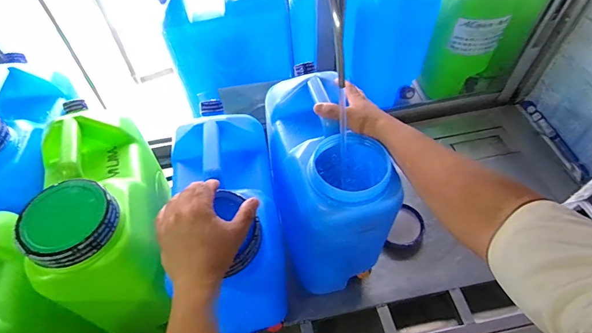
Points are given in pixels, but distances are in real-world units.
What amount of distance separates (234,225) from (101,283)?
9.38 inches

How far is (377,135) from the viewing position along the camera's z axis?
1.815 ft

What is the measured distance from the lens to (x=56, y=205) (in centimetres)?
47.1

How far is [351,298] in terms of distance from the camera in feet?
2.664

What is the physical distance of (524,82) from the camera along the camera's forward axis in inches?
41.15

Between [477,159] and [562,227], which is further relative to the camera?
[477,159]

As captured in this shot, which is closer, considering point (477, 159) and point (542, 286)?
point (542, 286)

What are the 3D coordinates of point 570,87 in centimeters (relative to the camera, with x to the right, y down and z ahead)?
(70.2, -20.2, 94.9)

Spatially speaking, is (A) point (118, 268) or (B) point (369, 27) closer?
(A) point (118, 268)

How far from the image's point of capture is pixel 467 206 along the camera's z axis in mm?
419

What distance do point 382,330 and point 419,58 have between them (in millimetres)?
745

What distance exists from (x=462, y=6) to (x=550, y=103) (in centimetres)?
37.8

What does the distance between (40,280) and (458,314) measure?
2.554 ft

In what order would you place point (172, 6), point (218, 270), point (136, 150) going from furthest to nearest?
point (172, 6), point (136, 150), point (218, 270)

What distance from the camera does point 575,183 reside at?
94.4 centimetres

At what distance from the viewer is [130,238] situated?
50.5cm

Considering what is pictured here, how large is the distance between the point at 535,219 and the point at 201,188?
363 mm

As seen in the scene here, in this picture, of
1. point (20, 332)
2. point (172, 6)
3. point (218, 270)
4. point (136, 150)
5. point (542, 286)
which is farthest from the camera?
point (172, 6)

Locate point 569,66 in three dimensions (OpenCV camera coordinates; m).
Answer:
(0.692, -0.254, 0.938)

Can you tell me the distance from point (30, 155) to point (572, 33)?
1228 mm

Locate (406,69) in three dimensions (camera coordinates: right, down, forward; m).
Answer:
(0.326, -0.288, 1.083)

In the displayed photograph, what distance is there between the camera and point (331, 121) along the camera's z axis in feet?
1.912

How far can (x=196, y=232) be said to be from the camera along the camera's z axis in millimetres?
416
